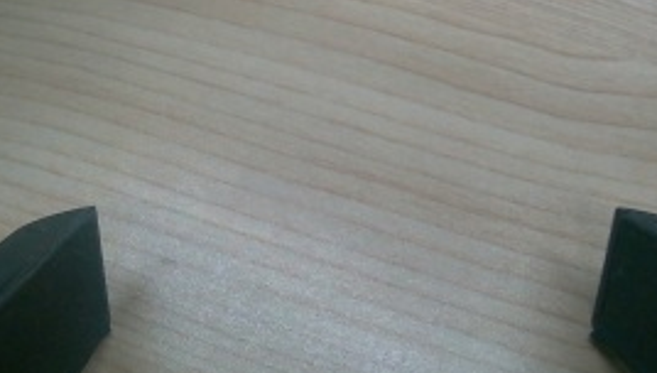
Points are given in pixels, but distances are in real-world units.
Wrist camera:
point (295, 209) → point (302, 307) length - 2 cm
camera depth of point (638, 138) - 12 cm
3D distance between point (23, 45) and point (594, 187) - 14 cm
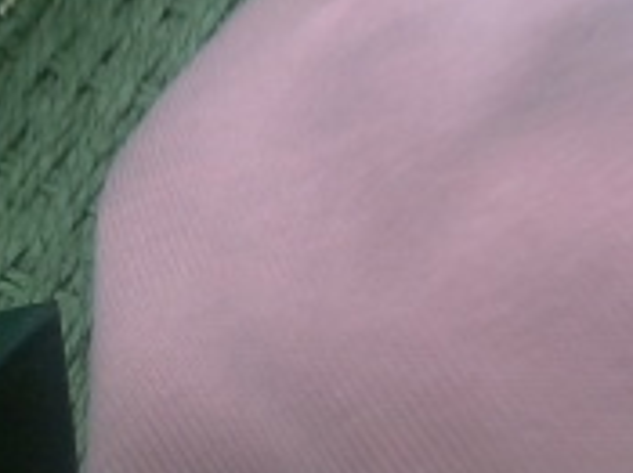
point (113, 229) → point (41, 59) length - 13 cm
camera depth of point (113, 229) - 7 cm
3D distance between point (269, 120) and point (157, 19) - 12 cm
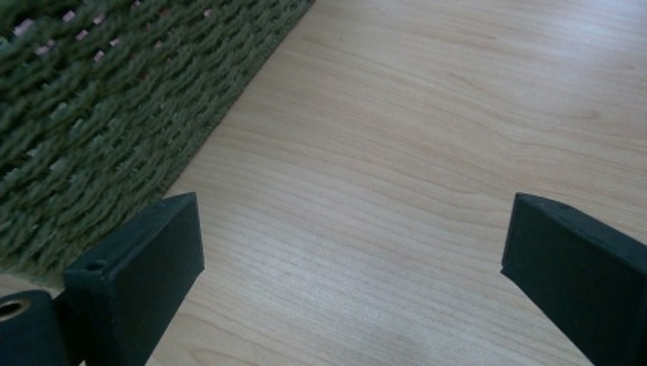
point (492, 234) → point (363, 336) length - 9 cm
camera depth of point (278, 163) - 20 cm
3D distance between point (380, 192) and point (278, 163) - 6 cm
